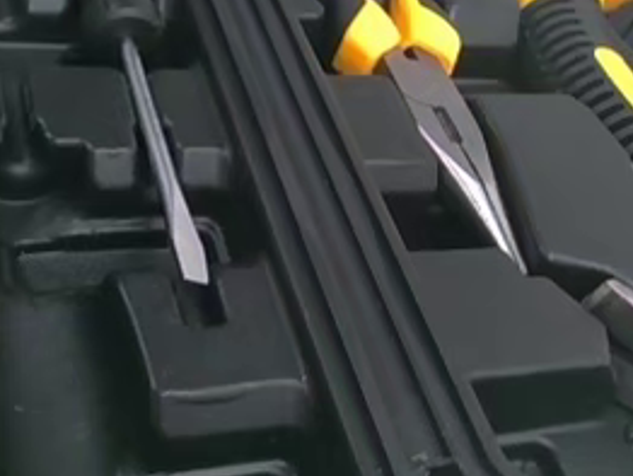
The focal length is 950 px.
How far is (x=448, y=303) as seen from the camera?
0.636 ft

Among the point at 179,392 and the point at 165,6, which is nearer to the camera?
the point at 179,392

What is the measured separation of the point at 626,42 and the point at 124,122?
6.62 inches

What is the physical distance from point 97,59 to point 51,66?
1.1cm

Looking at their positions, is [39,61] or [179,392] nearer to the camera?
[179,392]

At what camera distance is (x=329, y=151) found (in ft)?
0.690

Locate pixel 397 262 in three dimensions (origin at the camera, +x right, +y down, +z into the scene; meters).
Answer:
(0.016, 0.004, 0.190)

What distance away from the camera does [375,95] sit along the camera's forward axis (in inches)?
9.10

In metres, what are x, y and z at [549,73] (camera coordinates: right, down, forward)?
(0.065, -0.046, 0.267)

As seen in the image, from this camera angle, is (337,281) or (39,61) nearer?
(337,281)

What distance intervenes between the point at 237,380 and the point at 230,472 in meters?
0.016

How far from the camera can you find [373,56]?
0.245 m

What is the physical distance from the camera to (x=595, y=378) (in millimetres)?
195

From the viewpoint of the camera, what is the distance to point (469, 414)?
0.171m

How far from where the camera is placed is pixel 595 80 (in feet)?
0.852

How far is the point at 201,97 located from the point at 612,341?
0.347 ft

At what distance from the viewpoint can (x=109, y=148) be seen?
0.656 ft

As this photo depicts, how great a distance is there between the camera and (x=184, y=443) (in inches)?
6.47

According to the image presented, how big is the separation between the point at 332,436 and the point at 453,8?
0.151 metres

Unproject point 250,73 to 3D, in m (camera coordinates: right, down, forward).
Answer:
(-0.016, -0.039, 0.221)
